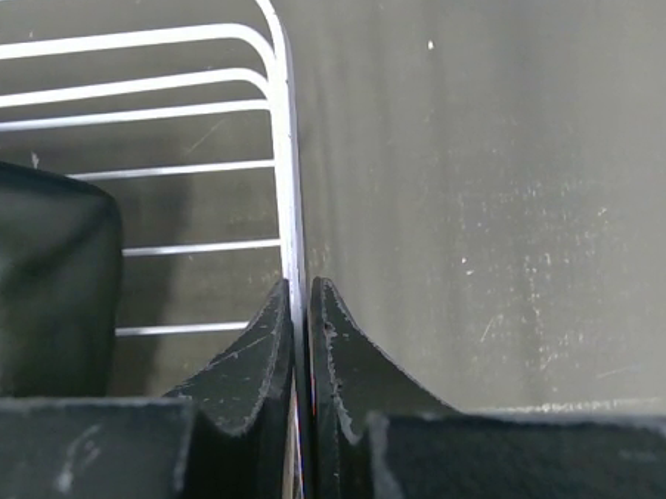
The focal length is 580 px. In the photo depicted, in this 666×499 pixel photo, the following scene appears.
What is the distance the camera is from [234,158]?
229 mm

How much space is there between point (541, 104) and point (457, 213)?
0.05 metres

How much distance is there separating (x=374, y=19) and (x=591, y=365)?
0.516ft

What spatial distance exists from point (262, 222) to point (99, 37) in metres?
0.10

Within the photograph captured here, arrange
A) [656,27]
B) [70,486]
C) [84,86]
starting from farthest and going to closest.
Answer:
1. [84,86]
2. [656,27]
3. [70,486]

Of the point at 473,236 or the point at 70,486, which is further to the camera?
the point at 473,236

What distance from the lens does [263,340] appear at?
101mm

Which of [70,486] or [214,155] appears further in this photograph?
[214,155]

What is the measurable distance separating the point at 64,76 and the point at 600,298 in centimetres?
23.1

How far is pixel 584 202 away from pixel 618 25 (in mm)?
67

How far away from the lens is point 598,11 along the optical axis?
0.21m

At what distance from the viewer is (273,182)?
0.23 metres

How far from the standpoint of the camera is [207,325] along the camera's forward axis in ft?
0.78

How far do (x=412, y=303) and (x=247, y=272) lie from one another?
67mm

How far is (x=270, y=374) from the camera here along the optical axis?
88 mm

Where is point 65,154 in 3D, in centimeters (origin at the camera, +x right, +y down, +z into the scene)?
(-11.1, -3.9, 23.5)

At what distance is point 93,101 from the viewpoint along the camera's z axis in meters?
0.23

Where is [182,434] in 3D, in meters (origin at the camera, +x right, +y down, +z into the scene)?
(-0.009, 0.011, 0.033)

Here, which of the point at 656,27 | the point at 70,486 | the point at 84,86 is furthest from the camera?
the point at 84,86

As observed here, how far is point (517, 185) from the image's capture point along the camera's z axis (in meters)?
0.22

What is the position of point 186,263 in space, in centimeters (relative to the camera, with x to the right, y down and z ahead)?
(-6.0, 0.6, 23.6)

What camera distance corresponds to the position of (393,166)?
22.4 centimetres
